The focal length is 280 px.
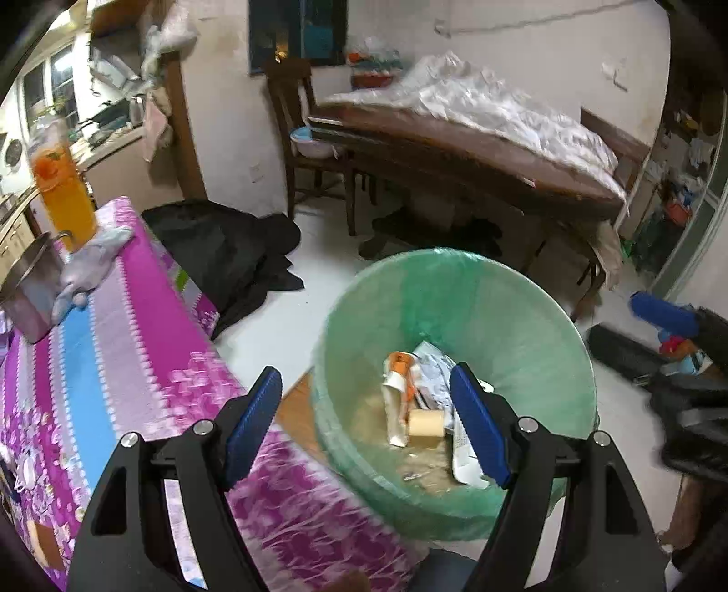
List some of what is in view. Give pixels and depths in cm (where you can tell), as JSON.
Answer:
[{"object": "bin", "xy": [523, 318], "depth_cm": 27.0}, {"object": "long table", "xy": [478, 155], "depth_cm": 45.6}, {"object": "big bottle", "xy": [62, 191]}, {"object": "bench", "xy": [114, 346]}, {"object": "pot", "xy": [27, 291]}, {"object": "floor", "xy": [291, 318], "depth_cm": 113.2}]

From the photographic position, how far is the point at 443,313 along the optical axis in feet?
1.06

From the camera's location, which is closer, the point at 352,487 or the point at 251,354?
the point at 352,487

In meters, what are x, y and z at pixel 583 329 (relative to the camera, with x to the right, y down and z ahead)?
(1.072, 0.144, 1.070)

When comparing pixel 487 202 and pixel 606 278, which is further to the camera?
pixel 606 278

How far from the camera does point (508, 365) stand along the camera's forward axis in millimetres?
305

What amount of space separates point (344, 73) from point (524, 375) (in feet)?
6.41

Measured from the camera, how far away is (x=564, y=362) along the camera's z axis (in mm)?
219

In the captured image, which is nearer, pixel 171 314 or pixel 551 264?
pixel 171 314

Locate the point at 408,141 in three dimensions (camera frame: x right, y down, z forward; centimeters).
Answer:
(8.9, -33.6, 52.0)

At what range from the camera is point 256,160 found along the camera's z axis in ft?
4.30

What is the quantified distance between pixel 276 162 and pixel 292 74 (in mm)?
542

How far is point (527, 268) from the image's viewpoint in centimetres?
127.4

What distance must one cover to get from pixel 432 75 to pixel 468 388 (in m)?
1.67

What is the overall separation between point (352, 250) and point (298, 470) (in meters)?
1.31

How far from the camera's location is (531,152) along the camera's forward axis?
1.765ft

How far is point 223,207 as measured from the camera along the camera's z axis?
125.0 centimetres

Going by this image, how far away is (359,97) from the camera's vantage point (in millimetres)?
825
